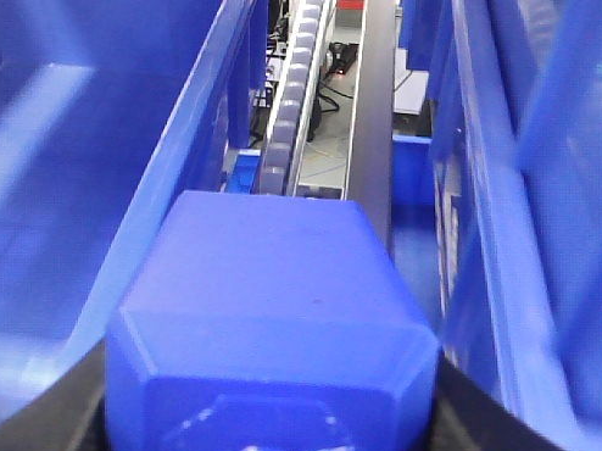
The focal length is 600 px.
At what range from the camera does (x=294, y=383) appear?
0.08 meters

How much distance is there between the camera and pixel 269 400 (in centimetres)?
8.1

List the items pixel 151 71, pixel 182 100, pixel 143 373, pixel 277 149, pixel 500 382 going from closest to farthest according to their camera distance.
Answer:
pixel 143 373, pixel 500 382, pixel 182 100, pixel 277 149, pixel 151 71

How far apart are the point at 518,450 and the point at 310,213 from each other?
0.07m

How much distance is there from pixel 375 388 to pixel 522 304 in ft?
0.60

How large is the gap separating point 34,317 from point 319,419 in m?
0.39

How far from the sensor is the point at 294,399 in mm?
82

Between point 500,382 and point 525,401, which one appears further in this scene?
point 500,382

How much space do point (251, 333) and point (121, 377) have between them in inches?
0.75

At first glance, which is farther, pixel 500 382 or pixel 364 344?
pixel 500 382

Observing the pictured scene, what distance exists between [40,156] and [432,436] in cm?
53.4

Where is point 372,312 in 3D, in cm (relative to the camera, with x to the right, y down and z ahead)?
(1.1, 1.3, 9.0)

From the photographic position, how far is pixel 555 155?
0.27 metres

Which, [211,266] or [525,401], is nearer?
[211,266]

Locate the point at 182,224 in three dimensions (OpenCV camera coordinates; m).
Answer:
(-0.025, 0.000, 0.123)

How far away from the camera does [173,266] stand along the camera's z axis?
0.10 metres

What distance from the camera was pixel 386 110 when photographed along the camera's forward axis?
0.59 metres

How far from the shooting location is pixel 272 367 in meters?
0.08

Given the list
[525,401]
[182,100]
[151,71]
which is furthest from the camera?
[151,71]

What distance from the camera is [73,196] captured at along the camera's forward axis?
1.670 ft

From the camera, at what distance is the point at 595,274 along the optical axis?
0.662ft

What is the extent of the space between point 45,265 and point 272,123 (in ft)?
0.85

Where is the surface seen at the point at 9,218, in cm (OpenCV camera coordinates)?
(-24.3, -0.6, 48.8)
